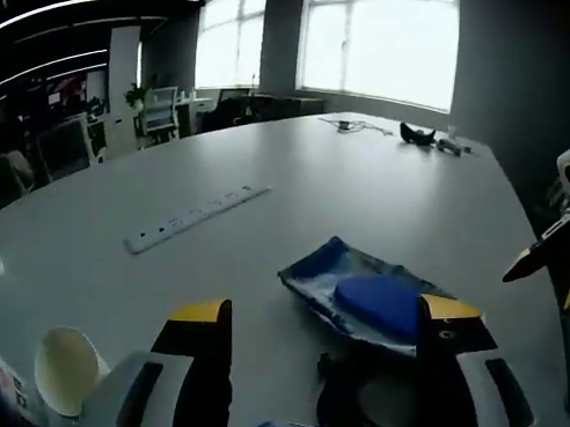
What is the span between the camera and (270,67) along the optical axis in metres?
2.67

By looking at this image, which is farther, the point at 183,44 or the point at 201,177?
the point at 183,44

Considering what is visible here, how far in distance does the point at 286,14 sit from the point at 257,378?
127.69 inches

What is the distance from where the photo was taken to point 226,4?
2.76m

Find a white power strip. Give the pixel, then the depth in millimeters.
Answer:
[197, 218], 390 millimeters

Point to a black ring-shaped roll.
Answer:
(373, 409)

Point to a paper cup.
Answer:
[64,369]

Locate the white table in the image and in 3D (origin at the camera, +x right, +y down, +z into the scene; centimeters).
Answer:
(304, 184), at (4.0, -6.1, 51.6)

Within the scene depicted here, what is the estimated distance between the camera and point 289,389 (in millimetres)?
163

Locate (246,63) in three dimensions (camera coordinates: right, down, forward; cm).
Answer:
(-60.7, -208.2, 294.1)

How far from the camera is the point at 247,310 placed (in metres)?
0.24

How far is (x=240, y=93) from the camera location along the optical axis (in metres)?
2.57

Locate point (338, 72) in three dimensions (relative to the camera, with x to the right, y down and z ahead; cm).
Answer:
(52.9, -147.3, 220.6)

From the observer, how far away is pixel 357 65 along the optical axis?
80.54 inches

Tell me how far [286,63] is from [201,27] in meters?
2.23

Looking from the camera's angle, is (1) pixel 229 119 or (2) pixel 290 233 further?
(1) pixel 229 119

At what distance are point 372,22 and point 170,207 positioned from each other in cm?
249.8

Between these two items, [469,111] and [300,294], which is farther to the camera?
[469,111]

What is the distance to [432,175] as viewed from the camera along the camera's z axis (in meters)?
0.61

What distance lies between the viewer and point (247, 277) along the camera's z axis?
28.1 cm

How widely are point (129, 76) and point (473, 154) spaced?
5.67 m
